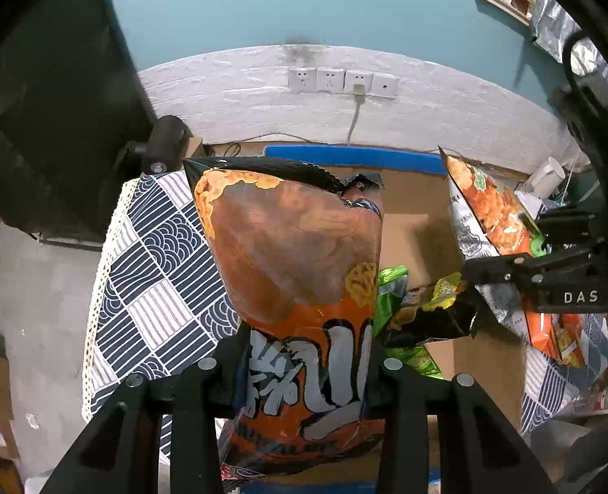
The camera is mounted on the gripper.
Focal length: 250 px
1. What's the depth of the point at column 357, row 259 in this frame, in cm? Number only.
8.4
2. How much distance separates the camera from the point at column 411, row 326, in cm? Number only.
18.3
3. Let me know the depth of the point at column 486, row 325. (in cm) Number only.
19.1
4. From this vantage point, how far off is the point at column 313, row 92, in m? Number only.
0.686
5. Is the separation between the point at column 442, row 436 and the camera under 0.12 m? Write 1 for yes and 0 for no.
1
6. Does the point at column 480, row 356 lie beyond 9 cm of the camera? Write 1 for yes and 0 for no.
1
